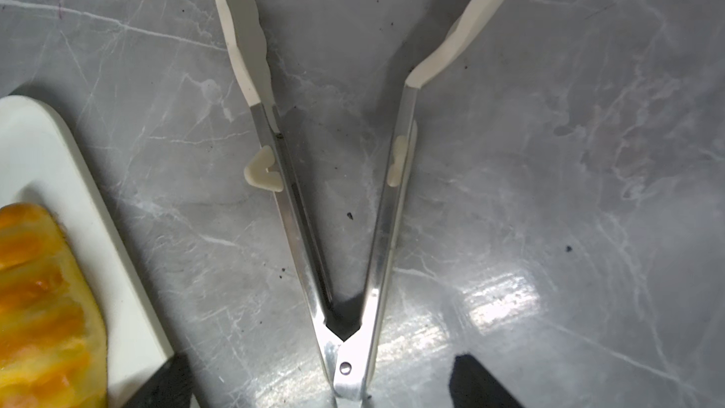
Operator: Looking down from my wrist, is the croissant at x=26, y=322 off to my left?
Robot: Yes.
Operator: Measured only along the gripper's pointing direction, how far away from the fingertips is the croissant at x=26, y=322? Tell me briefly.
Robot: Roughly 62 mm.
